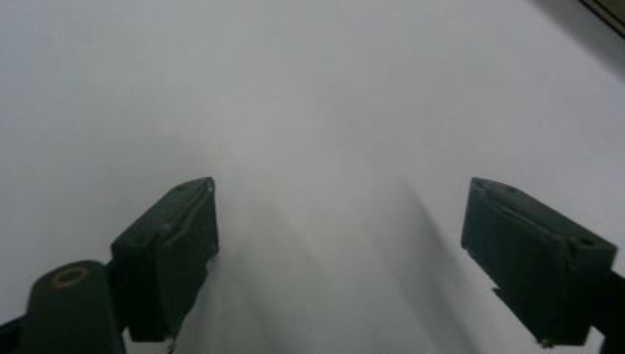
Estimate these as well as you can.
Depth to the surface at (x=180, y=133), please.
13cm
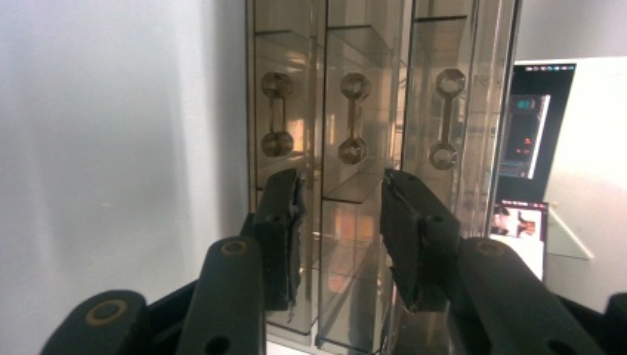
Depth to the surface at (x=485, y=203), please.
11cm
